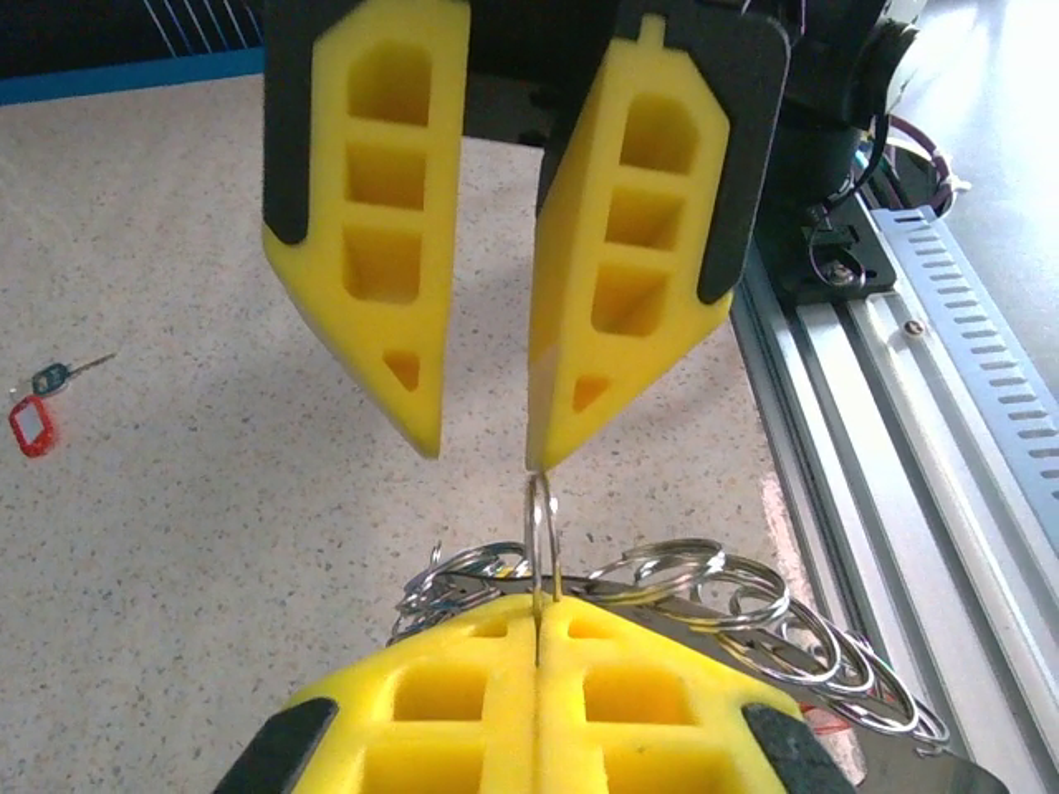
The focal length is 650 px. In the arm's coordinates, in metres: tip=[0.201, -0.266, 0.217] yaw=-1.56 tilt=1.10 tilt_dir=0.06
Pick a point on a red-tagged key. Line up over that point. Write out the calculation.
Red-tagged key: at (30, 420)
Going straight down, the gripper lands at: (589, 774)
Offset right in the image ≈ -0.329 m
Offset up in the image ≈ 0.184 m
Image right, in the arm's axes = (cos(yaw), sin(yaw)) = (cos(-1.56), sin(-1.56)) = (0.011, -1.000)
Image up, in the arm's axes = (-sin(yaw), cos(yaw)) = (1.000, 0.011)
Move = offset right × image right + offset up × image up = -0.329 × (0.011, -1.000) + 0.184 × (1.000, 0.011) = (0.180, 0.331) m
Goal = tip + move = (0.201, -0.266) + (0.180, 0.331) = (0.381, 0.065) m
Distance to move = √(0.180² + 0.331²) = 0.377 m
Lined up before moving (within 0.02 m)? 0.377 ≥ 0.02, so no
